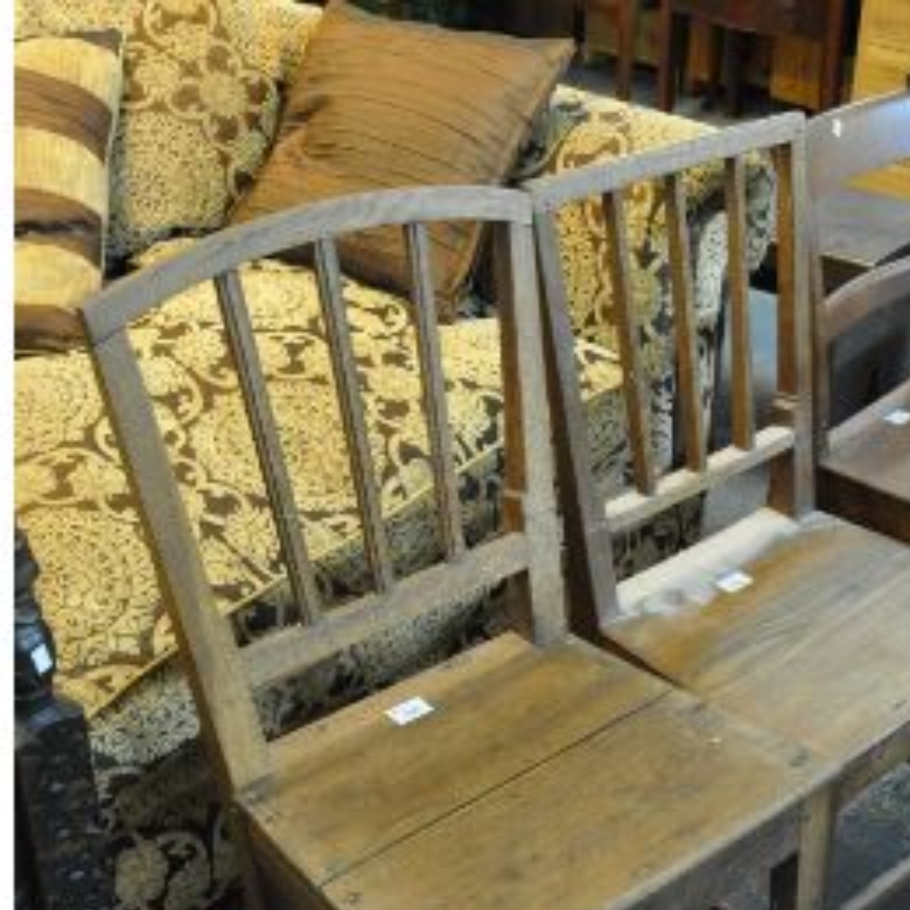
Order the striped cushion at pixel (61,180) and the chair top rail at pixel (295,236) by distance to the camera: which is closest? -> The chair top rail
